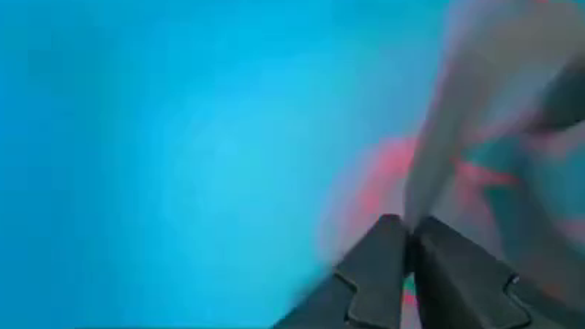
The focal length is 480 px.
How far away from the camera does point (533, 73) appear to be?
5.14 inches

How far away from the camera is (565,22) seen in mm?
128

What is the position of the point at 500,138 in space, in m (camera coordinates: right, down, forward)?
(0.063, -0.008, 0.135)

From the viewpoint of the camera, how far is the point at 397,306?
0.213ft

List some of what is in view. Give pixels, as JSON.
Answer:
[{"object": "bin floor", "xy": [107, 106]}]

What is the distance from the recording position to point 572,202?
0.414 feet

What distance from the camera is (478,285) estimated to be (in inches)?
2.64

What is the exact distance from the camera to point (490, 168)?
0.136 meters

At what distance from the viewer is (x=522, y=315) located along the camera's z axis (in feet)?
0.189

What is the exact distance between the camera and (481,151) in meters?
0.137

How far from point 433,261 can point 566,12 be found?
0.096 m

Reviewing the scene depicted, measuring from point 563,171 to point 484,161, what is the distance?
23 millimetres

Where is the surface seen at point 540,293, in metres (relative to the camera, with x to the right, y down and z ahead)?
(0.035, 0.018, 0.064)
